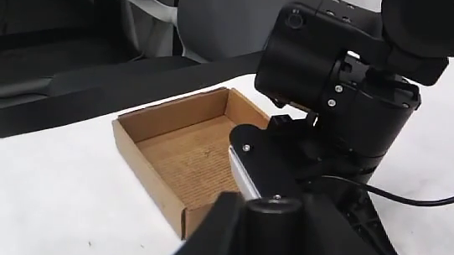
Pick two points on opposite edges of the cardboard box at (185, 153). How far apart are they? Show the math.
Actual span ≈ 15.7 cm
Opposite edges: (142, 184), (254, 105)
Span in pixels = √((254 − 142)² + (184 − 105)²) = 137 px
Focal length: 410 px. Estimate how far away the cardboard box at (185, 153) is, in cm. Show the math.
Distance = focal length × actual span ÷ span in pixels = 410 × 15.7 ÷ 137 = 47.0 cm
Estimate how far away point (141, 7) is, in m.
1.25
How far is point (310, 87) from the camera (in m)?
0.26
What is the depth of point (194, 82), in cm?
60.5
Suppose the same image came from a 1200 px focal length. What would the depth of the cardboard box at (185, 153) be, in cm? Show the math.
Distance = focal length × actual span ÷ span in pixels = 1200 × 15.7 ÷ 137 = 137.5 cm
